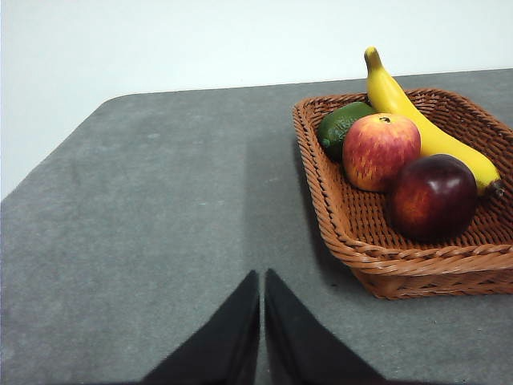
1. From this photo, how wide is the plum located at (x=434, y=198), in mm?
Around 60 mm, I'd say.
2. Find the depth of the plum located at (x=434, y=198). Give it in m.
0.257 m or so.
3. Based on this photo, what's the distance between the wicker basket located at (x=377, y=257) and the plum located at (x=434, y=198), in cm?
Straight line: 7.9 cm.
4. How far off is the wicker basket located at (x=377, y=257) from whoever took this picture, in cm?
21.0 cm or so.
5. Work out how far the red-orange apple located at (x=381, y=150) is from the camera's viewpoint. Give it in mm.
Maybe 317 mm.
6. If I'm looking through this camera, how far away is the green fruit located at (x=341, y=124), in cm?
It's roughly 38.3 cm from the lens.
